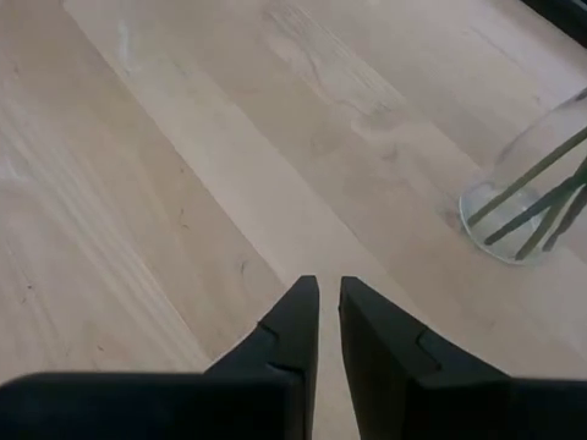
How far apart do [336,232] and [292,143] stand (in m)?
0.061

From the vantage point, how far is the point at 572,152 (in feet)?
0.558

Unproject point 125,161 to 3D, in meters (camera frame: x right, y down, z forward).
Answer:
(-0.092, -0.032, 0.215)

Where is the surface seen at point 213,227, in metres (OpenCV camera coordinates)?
(-0.041, 0.004, 0.204)

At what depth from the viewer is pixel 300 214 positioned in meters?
0.213

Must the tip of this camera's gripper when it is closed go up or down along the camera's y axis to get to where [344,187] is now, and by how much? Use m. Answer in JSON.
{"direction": "up", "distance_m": 0.037}

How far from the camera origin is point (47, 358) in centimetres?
16.8

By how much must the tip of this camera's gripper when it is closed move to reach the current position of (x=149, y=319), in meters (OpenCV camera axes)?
(-0.076, 0.026, 0.071)

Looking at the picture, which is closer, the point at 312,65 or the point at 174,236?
the point at 174,236

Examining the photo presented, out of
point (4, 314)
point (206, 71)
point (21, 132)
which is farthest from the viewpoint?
point (206, 71)

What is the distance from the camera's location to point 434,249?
0.211 metres

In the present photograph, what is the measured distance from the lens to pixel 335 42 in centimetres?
27.6

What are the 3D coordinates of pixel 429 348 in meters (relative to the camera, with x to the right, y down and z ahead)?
(0.023, 0.021, 0.066)

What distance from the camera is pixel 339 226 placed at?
0.695ft

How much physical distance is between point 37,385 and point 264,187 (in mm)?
187

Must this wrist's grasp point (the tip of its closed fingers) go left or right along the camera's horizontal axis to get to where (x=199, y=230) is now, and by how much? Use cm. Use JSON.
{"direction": "left", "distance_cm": 5.8}

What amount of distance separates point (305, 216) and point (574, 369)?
0.498ft

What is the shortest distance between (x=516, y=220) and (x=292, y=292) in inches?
6.01

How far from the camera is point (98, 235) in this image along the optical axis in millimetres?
195

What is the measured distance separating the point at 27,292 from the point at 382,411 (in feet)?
0.573

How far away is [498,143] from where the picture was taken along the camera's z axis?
0.250 meters

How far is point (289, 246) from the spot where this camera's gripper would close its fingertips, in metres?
0.095

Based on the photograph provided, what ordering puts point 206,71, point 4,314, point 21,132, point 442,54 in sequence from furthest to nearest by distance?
point 442,54, point 206,71, point 21,132, point 4,314

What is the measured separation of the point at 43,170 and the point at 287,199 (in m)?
0.130

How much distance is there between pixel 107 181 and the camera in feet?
0.685

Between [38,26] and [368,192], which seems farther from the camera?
[38,26]

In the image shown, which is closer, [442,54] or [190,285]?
[190,285]
